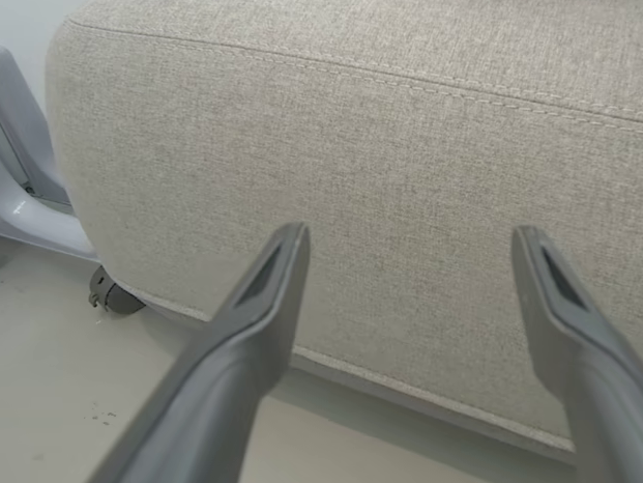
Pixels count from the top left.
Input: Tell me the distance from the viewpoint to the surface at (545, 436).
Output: Approximately 31.6 centimeters.
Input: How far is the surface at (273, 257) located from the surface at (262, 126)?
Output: My estimate is 19.6 centimeters.
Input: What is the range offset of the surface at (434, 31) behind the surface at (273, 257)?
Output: The surface at (434, 31) sits 15.4 centimeters further back.
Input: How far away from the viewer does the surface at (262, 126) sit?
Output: Maybe 27.9 centimeters.
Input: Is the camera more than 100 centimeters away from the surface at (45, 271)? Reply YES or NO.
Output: NO
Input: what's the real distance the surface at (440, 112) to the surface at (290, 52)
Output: Straight line: 9.0 centimeters.
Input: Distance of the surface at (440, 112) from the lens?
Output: Close to 23.7 centimeters.
